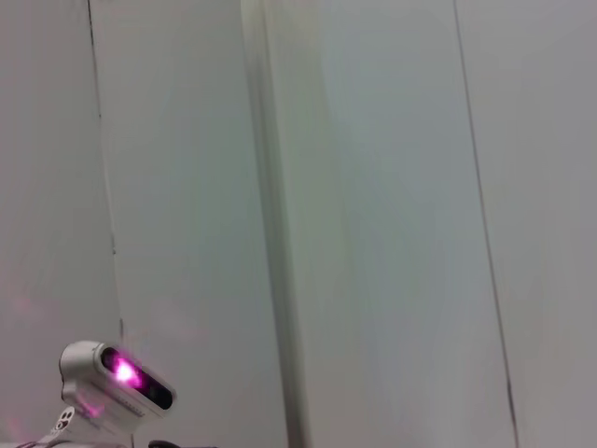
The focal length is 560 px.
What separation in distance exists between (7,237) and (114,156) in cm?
31.3

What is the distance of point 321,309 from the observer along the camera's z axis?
1.153 metres

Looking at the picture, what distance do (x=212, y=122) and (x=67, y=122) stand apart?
0.350m

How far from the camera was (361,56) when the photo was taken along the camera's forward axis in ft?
2.816

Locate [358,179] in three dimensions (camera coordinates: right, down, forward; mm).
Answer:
(87, -75, 912)

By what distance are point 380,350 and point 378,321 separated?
4.8 centimetres

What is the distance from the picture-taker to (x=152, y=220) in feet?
4.597

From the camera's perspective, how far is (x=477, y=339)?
0.657 meters

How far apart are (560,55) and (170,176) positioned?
3.512ft

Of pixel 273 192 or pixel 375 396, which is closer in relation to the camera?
pixel 375 396

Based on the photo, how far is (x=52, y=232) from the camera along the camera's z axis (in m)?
1.378

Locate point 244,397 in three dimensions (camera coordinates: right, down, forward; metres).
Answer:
(-0.145, 0.414, 1.374)

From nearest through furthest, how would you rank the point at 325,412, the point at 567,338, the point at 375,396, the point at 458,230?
1. the point at 567,338
2. the point at 458,230
3. the point at 375,396
4. the point at 325,412

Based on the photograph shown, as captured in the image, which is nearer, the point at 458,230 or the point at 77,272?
the point at 458,230

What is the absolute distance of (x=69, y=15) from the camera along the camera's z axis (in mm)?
1408

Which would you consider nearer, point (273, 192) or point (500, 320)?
point (500, 320)

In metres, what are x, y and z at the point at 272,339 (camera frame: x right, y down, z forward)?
(-0.079, 0.279, 1.395)

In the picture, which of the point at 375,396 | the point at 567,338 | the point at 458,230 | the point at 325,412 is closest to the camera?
the point at 567,338

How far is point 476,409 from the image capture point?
676 millimetres

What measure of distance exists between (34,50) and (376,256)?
1045 mm

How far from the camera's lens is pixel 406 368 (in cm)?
83.0

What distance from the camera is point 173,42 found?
56.10 inches

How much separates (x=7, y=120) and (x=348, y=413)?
105.2cm
